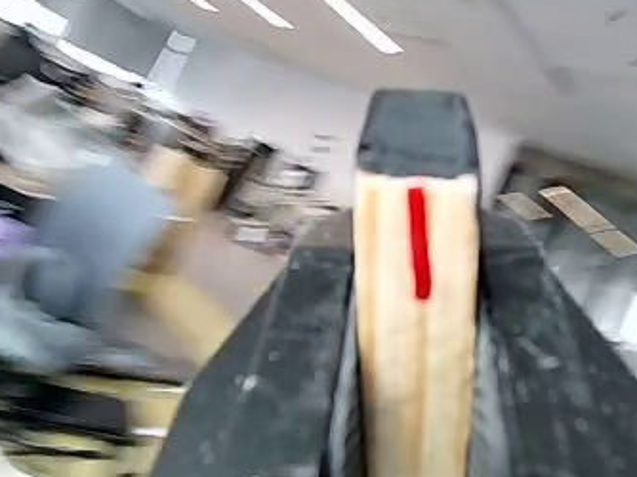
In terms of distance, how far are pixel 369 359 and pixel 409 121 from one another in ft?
0.10

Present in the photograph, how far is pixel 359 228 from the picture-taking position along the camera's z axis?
6.5 centimetres

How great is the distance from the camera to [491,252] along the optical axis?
0.07 metres

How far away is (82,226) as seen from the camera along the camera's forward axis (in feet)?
3.20

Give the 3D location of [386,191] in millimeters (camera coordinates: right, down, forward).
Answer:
(7, -5, 62)

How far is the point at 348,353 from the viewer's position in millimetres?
67

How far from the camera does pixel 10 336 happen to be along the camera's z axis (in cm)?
73.4

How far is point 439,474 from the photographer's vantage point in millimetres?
74

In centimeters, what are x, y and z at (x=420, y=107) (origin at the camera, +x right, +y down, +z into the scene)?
(1.3, -1.7, 7.4)

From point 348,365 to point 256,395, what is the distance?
0.01 m

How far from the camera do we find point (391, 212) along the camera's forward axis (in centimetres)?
6.3

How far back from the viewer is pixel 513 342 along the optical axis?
0.203 ft

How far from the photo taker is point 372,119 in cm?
7.3

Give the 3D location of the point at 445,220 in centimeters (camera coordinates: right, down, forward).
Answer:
(1.4, -0.2, 6.2)
